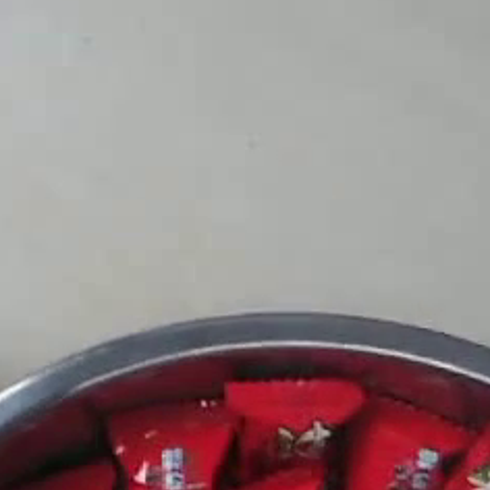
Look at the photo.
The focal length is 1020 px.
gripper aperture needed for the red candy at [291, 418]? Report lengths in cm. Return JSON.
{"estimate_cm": 1.8}
